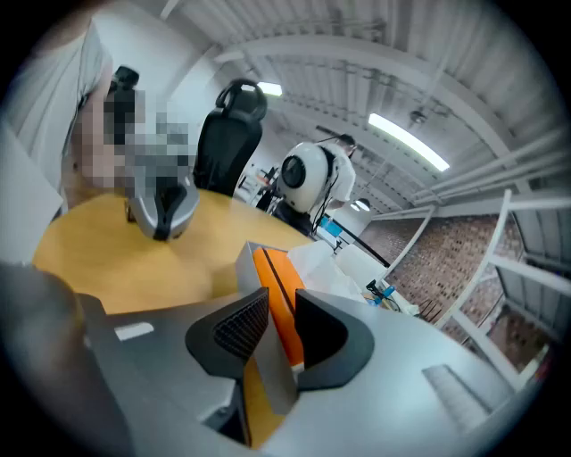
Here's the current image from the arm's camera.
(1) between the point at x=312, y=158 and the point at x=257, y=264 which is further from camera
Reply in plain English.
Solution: The point at x=312, y=158 is the farther one.
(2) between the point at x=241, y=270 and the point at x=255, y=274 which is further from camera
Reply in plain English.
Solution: The point at x=241, y=270 is the farther one.
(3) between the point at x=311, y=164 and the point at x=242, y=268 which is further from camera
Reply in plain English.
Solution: The point at x=311, y=164 is the farther one.
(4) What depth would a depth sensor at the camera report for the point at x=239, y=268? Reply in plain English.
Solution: Depth: 0.177 metres.
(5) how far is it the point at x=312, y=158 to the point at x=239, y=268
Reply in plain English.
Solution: Approximately 0.559 metres.
